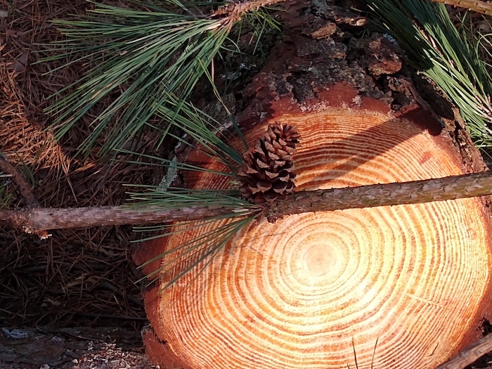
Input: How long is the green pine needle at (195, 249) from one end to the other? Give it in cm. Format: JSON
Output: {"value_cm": 11.5}
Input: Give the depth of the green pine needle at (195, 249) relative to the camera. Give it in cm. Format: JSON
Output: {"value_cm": 69.5}
